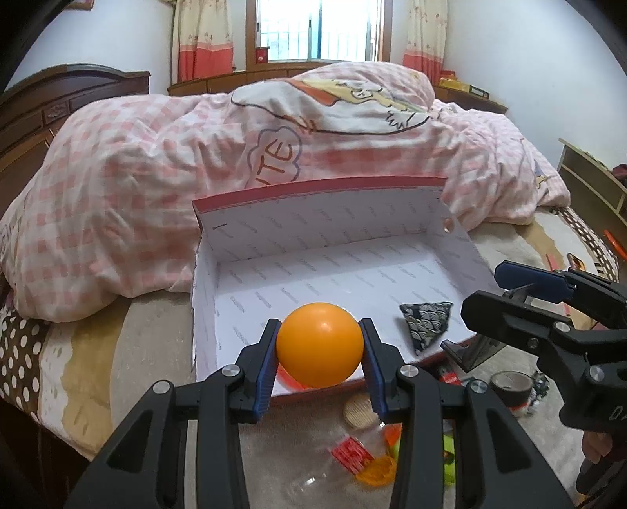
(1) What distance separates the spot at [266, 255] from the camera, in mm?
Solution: 272
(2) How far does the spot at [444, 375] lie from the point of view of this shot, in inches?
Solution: 6.7
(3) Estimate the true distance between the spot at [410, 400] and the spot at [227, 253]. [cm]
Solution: 23.8
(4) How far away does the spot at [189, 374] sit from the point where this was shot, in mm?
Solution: 183
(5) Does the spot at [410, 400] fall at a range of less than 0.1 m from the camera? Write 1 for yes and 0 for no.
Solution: 1
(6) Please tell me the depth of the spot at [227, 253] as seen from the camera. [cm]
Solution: 25.5
